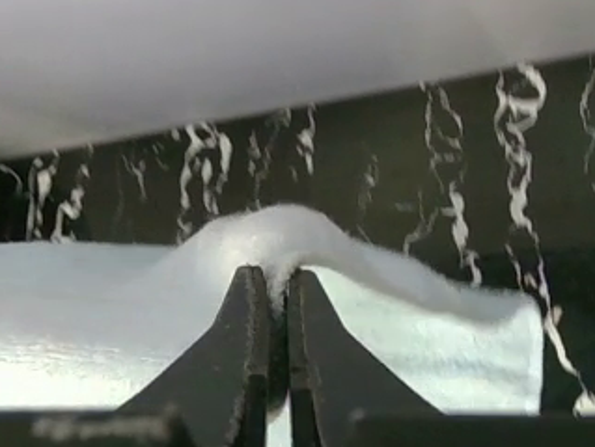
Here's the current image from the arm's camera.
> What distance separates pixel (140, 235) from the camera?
That's 0.519 metres.
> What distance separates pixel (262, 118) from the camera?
That's 0.483 metres.
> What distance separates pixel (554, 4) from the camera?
That's 0.333 metres.
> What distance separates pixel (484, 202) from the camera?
That's 0.397 metres.
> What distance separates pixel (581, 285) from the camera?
That's 0.365 metres.
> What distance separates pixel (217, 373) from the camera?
That's 0.092 metres.
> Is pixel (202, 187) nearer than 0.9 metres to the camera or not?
yes
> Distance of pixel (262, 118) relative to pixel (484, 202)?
They're about 0.162 metres apart.
